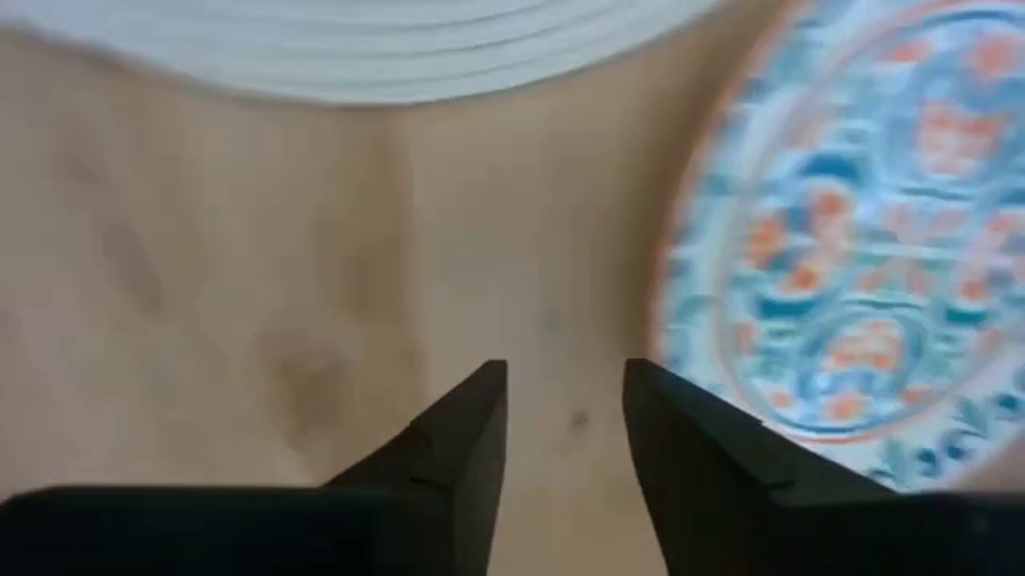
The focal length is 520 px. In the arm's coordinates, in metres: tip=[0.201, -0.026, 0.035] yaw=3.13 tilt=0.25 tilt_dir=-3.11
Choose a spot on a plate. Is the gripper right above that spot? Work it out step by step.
Plate: at (838, 314)
Spot straight below the gripper: (515, 307)
Offset right in the image ≈ 0.112 m
Offset up in the image ≈ -0.012 m
Image right, in the arm's axes = (cos(yaw), sin(yaw)) = (cos(3.13), sin(3.13)) = (-1.000, 0.012)
Image up, in the arm's axes = (-sin(yaw), cos(yaw)) = (-0.012, -1.000)
Move = offset right × image right + offset up × image up = 0.112 × (-1.000, 0.012) + (-0.012) × (-0.012, -1.000) = (-0.112, 0.013) m
Goal = tip + move = (0.201, -0.026) + (-0.112, 0.013) = (0.089, -0.013) m
Length of the move = √((-0.112)² + 0.013²) = 0.113 m
Lined up (within 0.02 m)? 0.113 ≥ 0.02, so no
